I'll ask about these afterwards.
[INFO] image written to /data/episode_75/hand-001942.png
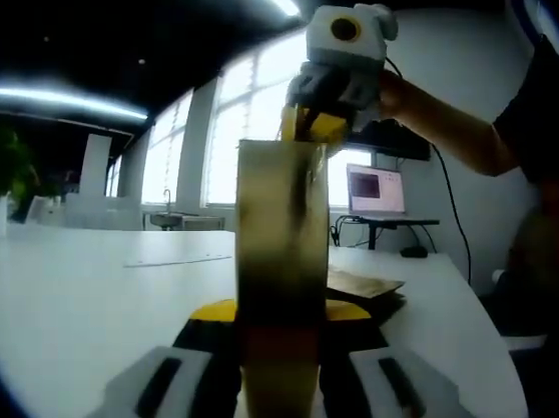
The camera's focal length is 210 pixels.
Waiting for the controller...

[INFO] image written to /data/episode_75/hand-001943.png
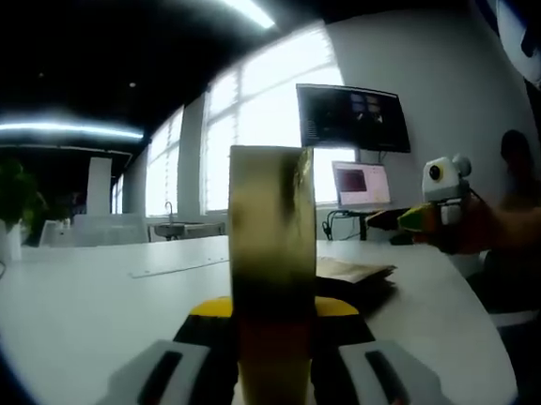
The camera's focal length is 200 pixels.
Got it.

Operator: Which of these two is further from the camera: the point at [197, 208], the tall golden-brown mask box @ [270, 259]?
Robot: the point at [197, 208]
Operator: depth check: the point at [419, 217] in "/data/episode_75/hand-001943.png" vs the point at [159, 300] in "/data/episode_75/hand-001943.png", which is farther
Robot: the point at [159, 300] in "/data/episode_75/hand-001943.png"
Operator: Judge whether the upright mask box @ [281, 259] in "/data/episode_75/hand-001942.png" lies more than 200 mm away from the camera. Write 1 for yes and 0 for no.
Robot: 0
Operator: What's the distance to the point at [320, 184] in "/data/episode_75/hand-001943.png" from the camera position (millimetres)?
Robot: approx. 1475 mm
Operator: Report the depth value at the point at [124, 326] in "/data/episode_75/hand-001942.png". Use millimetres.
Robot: approx. 152 mm
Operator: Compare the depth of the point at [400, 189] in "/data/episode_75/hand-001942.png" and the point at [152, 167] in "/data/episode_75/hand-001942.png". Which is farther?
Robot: the point at [152, 167] in "/data/episode_75/hand-001942.png"
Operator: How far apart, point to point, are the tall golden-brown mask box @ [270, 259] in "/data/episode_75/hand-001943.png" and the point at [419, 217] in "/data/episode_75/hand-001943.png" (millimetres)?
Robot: approx. 178 mm
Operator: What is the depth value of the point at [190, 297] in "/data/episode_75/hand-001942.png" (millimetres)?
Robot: approx. 270 mm
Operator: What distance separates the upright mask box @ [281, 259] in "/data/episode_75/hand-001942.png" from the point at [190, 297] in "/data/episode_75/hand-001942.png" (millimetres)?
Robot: approx. 249 mm
